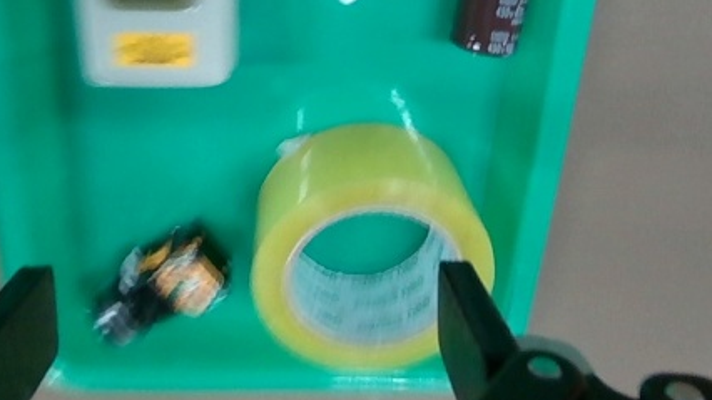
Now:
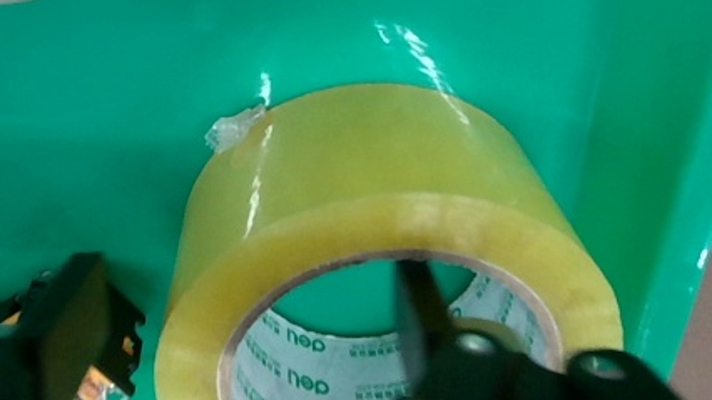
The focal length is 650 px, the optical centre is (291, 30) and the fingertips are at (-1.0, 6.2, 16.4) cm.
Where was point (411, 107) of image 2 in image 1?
[389, 135]
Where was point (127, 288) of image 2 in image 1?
[221, 238]
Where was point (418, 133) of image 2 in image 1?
[392, 148]
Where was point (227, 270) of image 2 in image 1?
[292, 215]
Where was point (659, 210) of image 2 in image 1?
[521, 195]
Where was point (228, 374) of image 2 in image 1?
[289, 272]
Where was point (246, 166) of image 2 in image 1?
[299, 164]
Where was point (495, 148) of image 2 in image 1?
[432, 157]
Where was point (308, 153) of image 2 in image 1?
[333, 157]
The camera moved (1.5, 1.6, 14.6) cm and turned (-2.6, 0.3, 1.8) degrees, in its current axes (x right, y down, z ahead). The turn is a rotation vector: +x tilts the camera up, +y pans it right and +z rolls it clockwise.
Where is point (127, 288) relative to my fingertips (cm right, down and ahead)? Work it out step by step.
In image 1: (221, 238)
Lens distortion: small
With the camera's turn undone = (221, 238) rotated by (2.6, -0.3, -1.8) degrees = (225, 208)
Parallax in x = 225 − 127 = 98 px
Pixels from centre = 225 − 291 = -66 px
Depth = (focal length × move right − pixels from centre × move ahead) ÷ parallax = (650 × 1.5 − (-66) × 14.6) ÷ 98 = (975 − (-963.6)) ÷ 98 = 1938.6 ÷ 98 = 19.8 cm
Right of the camera = (x − centre x) × depth ÷ focal length = (127 − 291) × 19.8 ÷ 650 = -5.0 cm
Down from the camera = (y − centre y) × depth ÷ focal length = (288 − 30) × 19.8 ÷ 650 = 7.9 cm
Offset = (right, down, depth) − fingertips = (-5.0, 7.9, 19.8) − (-1.0, 6.2, 16.4) = (-4.0, 1.7, 3.4) cm
Is that point where the fingertips would close? no
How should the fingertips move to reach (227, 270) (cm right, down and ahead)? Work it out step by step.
In image 1: (292, 215)
Lens distortion: small
With the camera's turn undone = (292, 215) rotated by (2.6, -0.3, -1.8) degrees = (294, 183)
Parallax in y = 183 − 270 = -87 px
Pixels from centre = 183 − 30 = 153 px
Depth = (focal length × move down − pixels from centre × move ahead) ÷ parallax = (650 × 1.6 − 153 × 14.6) ÷ (-87) = (1040 − 2233.8) ÷ (-87) = -1193.8 ÷ (-87) = 13.7 cm
Right of the camera = (x − centre x) × depth ÷ focal length = (227 − 291) × 13.7 ÷ 650 = -1.3 cm
Down from the camera = (y − centre y) × depth ÷ focal length = (270 − 30) × 13.7 ÷ 650 = 5.1 cm
Offset = (right, down, depth) − fingertips = (-1.3, 5.1, 13.7) − (-1.0, 6.2, 16.4) = (-0.3, -1.1, -2.7) cm
Is that point where the fingertips would close? maybe
